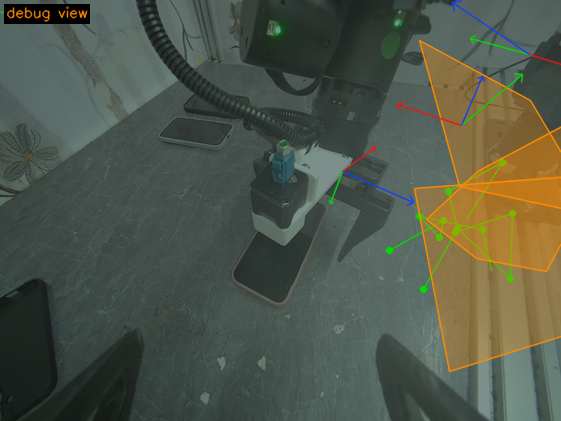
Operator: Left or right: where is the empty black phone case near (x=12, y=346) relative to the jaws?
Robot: Left.
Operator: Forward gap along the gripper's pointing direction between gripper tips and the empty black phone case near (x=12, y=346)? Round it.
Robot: 0.12 meters.
